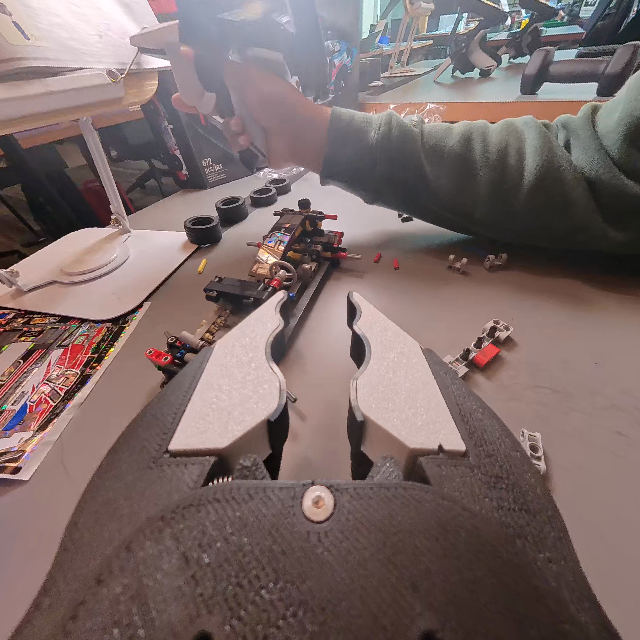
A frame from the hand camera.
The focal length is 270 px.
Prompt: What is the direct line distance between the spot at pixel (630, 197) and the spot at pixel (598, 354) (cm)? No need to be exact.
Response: ~14cm

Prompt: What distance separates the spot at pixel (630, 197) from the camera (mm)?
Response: ~219mm

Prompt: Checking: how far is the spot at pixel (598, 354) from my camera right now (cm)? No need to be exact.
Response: ~19cm

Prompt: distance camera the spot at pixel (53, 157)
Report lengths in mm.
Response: ~1121mm

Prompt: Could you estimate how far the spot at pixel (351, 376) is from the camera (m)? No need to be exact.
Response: ~0.20m

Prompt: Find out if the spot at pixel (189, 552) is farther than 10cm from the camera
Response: no

